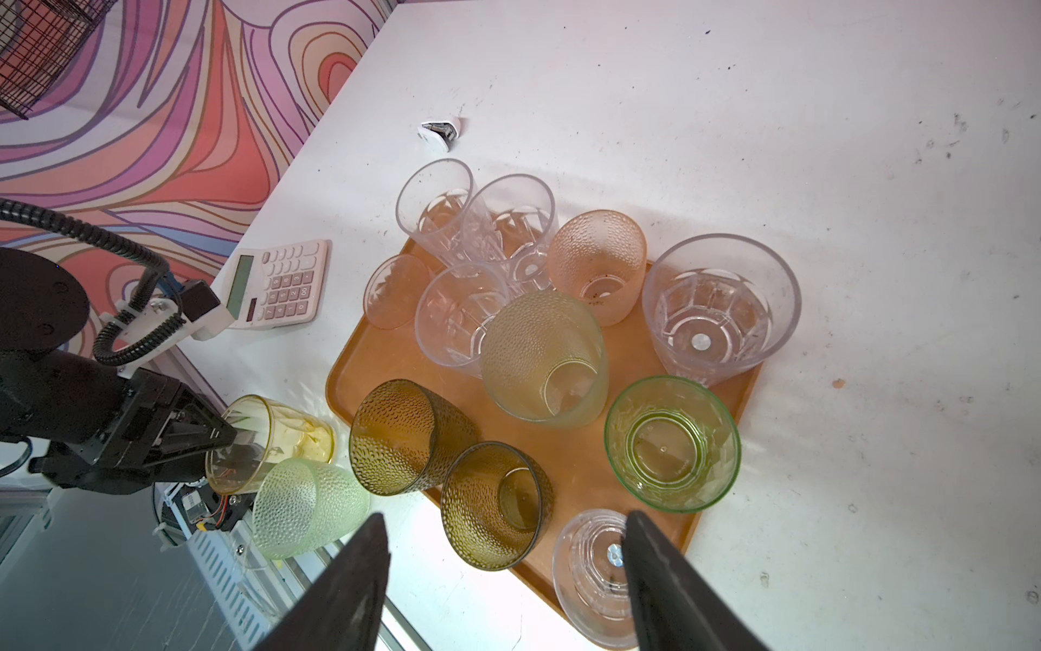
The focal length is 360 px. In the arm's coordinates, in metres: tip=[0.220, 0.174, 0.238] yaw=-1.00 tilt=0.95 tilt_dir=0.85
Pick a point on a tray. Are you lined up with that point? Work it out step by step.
Tray: at (381, 356)
Spot straight below the gripper: (584, 512)
Error right in the image: about -0.226 m
Error up in the image: about 0.150 m
Image right, in the arm's axes = (cos(yaw), sin(yaw)) = (cos(-1.00), sin(-1.00)) = (0.540, -0.841)
Image up, in the arm's axes = (-sin(yaw), cos(yaw)) = (0.841, 0.540)
Move = error right * image right + error up * image up = -0.226 * (0.540, -0.841) + 0.150 * (0.841, 0.540) = (0.004, 0.271) m
New position = tip + move = (0.220, 0.174) + (0.004, 0.271) = (0.224, 0.445) m
Length of the move = sqrt(0.004^2 + 0.271^2) = 0.271 m
Lined up (within 0.02 m)? 0.271 >= 0.02, so no
